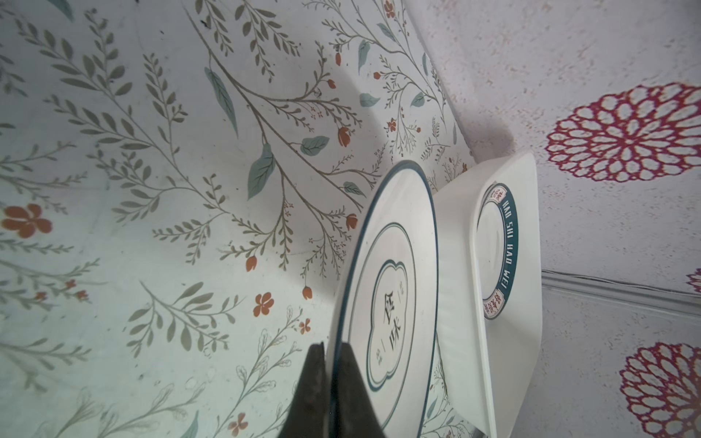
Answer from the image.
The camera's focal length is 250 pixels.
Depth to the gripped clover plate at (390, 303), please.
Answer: By my estimate, the gripped clover plate at (390, 303) is 0.154 metres from the camera.
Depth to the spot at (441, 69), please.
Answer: By my estimate, the spot at (441, 69) is 0.348 metres from the camera.
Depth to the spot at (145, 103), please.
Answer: By my estimate, the spot at (145, 103) is 0.132 metres from the camera.
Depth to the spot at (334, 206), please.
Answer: By my estimate, the spot at (334, 206) is 0.215 metres from the camera.
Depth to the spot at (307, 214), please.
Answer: By my estimate, the spot at (307, 214) is 0.198 metres from the camera.
